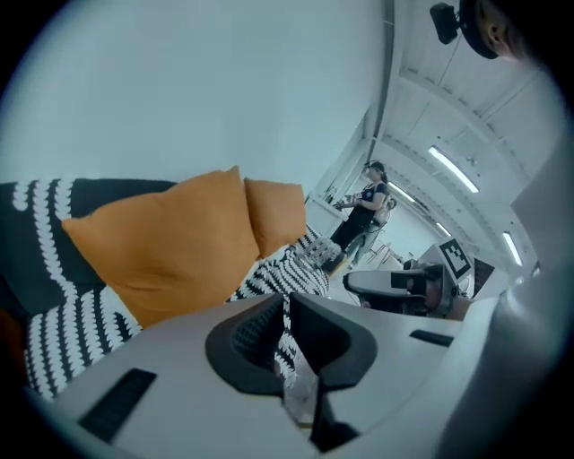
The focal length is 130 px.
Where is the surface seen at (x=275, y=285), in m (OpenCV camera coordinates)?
(-0.048, 0.295, 0.639)

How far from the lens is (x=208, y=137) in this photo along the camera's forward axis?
0.384 meters

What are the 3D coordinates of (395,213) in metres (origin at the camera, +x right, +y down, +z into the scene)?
(4.775, -0.529, 4.934)

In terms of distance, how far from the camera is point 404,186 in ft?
12.738

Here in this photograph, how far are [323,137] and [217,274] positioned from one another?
1198 mm

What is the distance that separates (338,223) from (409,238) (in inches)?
227.02

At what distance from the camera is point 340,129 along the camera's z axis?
44.58 inches

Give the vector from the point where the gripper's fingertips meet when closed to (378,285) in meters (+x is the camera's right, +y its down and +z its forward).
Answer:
(0.094, 0.012, 0.015)

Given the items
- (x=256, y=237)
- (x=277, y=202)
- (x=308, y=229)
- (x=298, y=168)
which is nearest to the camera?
(x=256, y=237)

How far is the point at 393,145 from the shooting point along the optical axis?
2.503m

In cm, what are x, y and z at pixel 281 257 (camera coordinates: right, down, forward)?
(-2.8, 20.3, 85.4)

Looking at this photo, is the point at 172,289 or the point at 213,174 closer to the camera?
the point at 172,289

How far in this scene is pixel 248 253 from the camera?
508mm

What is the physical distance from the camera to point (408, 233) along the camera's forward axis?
4.711 meters

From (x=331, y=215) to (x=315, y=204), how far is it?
0.753ft

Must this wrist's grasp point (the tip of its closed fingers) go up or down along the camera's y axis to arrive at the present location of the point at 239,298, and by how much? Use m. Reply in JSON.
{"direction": "down", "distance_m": 0.236}

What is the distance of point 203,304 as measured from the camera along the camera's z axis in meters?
0.291

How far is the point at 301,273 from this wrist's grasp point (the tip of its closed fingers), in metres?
0.797

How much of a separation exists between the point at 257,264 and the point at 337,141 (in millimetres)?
1446

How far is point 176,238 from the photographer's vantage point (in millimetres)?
264

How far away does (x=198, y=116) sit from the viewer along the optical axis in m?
0.309

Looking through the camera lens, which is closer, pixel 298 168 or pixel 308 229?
pixel 298 168

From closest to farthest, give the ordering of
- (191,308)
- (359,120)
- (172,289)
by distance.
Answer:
(172,289) → (191,308) → (359,120)

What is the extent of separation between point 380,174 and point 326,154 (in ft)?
2.808

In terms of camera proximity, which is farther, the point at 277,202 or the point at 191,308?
the point at 277,202

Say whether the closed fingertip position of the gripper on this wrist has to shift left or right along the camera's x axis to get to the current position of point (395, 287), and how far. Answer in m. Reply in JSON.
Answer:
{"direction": "right", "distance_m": 0.112}

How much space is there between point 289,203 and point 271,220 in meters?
0.213
